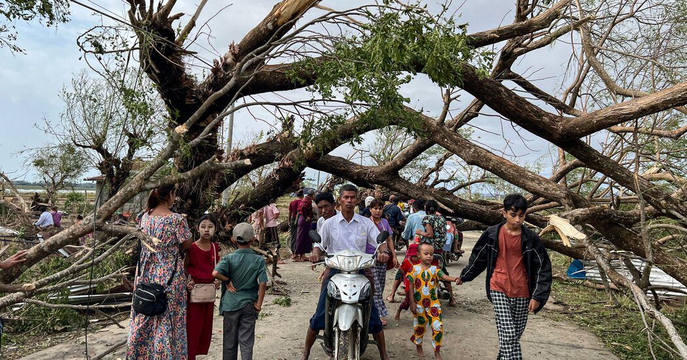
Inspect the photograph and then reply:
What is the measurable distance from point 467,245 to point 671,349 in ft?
57.7

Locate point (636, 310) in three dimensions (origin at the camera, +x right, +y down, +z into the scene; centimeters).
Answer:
(479, 213, 741)

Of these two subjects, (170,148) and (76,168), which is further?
(76,168)

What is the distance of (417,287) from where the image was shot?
17.6 ft

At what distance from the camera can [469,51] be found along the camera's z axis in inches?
185

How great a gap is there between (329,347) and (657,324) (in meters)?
5.15

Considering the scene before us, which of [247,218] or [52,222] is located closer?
[247,218]

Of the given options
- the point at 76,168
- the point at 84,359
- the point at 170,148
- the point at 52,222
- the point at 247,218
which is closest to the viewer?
the point at 170,148

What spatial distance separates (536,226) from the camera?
8.65 meters

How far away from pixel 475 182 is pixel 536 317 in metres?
4.50

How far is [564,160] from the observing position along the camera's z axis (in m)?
9.12

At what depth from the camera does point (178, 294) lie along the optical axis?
4.06 m

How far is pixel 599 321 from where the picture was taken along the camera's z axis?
720 cm

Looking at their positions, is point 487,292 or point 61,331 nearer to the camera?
point 487,292

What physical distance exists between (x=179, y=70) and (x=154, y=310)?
193 inches

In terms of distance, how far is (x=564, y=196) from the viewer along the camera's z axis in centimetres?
669

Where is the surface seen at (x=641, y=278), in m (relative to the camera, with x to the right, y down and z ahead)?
(3.19, 1.06, 4.87)

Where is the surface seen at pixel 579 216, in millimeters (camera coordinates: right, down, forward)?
(2713, 418, 5223)

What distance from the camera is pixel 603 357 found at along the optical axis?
5.47m

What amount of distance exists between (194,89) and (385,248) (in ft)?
16.4

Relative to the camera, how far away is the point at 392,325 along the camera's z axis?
650cm

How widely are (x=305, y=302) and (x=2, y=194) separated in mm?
4927

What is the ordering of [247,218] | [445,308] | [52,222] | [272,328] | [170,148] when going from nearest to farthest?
[170,148] → [272,328] → [445,308] → [247,218] → [52,222]
